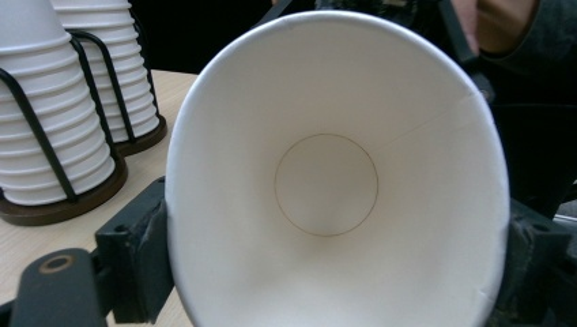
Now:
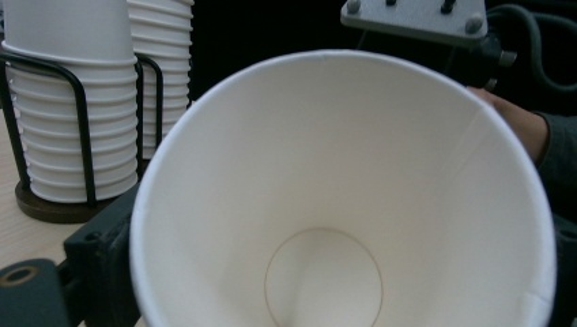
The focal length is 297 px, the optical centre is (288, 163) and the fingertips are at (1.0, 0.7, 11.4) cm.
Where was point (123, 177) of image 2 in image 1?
[98, 165]
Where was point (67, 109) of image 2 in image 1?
[7, 108]
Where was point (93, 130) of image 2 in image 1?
[46, 124]
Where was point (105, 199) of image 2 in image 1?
[86, 191]
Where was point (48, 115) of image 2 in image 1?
out of view
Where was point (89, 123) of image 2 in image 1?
[38, 118]
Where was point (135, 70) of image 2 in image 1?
[73, 48]
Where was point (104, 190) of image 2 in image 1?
[81, 182]
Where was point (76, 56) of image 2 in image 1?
out of view
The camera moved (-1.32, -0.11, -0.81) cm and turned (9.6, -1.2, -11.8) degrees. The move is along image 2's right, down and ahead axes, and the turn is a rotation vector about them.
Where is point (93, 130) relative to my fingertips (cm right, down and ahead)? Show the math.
Match in image 1: (46, 124)
Lens distortion: small
Without the rotation = (46, 124) rotated by (-9.6, 1.2, 11.8) degrees = (69, 128)
Disparity in x = 69 - 93 = -24 px
Pixels from centre = 69 - 288 = -219 px
Depth = (focal length * move right - pixels from centre * move ahead) / disparity = (297 * (-1.32) - (-219) * (-0.81)) / (-24) = (-392.04 - 177.39) / (-24) = -569.43 / (-24) = 23.7 cm
Right of the camera ~ -15.8 cm
Down from the camera ~ -2.7 cm
From the fingertips = (right, down, depth) - fingertips = (-15.8, -2.7, 23.7) - (1.0, 0.7, 11.4) = (-16.8, -3.4, 12.3) cm
Is that point where the fingertips would close? no
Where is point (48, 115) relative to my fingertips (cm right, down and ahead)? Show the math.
Match in image 1: out of view, so can't triangulate
Estimated depth ~ 21.8 cm
Right of the camera ~ -17.9 cm
Down from the camera ~ -3.6 cm
From the fingertips = (right, down, depth) - fingertips = (-17.9, -3.6, 21.8) - (1.0, 0.7, 11.4) = (-18.9, -4.3, 10.4) cm
Is that point where the fingertips would close? no
